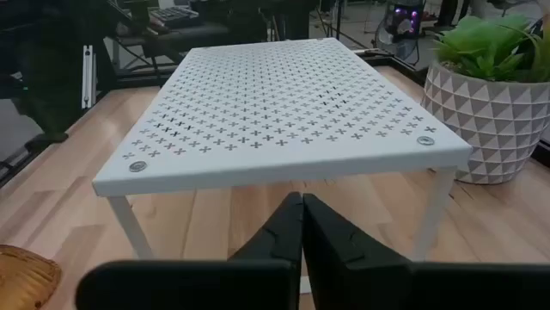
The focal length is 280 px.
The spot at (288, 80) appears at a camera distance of twenty-eight centimetres.
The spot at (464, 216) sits thirty centimetres from the camera.
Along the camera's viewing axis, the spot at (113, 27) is sixty-nine centimetres out.
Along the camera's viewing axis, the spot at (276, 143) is eighteen centimetres out.
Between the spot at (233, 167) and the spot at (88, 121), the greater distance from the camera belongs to the spot at (88, 121).
